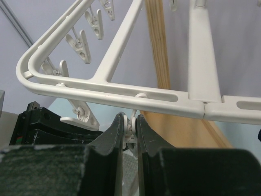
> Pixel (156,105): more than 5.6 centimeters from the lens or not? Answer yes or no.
yes
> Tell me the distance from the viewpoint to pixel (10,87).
About 79.9 centimeters from the camera.
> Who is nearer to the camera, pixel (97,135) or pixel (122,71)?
The nearer one is pixel (97,135).
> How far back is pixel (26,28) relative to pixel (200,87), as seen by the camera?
Looks like 67.7 centimeters.
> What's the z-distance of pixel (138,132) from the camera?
The depth is 10.1 centimeters.
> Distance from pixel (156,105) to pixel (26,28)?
Straight line: 94.4 centimeters.
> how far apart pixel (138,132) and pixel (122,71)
Just about 71.3 centimeters.
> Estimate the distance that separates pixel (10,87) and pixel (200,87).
I'd say 95.6 centimeters.
